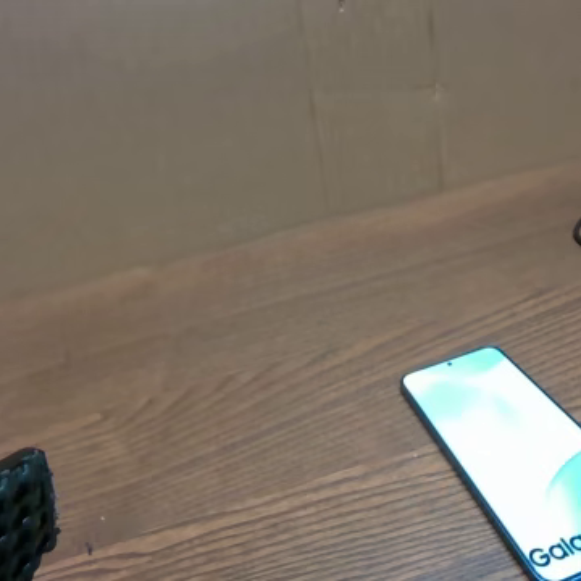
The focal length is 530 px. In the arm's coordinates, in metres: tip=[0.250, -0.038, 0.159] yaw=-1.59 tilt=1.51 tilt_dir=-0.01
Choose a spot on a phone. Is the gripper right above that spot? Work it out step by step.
Phone: at (520, 451)
Spot straight below the gripper: below the image
Error right in the image: about 0.094 m
Error up in the image: about 0.143 m
Image right, in the arm's axes = (cos(yaw), sin(yaw)) = (cos(-1.59), sin(-1.59)) = (-0.019, -1.000)
Image up, in the arm's axes = (-sin(yaw), cos(yaw)) = (1.000, -0.019)
Move = error right * image right + error up * image up = 0.094 * (-0.019, -1.000) + 0.143 * (1.000, -0.019) = (0.141, -0.097) m
Target = tip + move = (0.250, -0.038) + (0.141, -0.097) = (0.391, -0.135) m
Length of the move = sqrt(0.141^2 + (-0.097)^2) = 0.171 m
Lined up (within 0.02 m)? 0.171 >= 0.02, so no
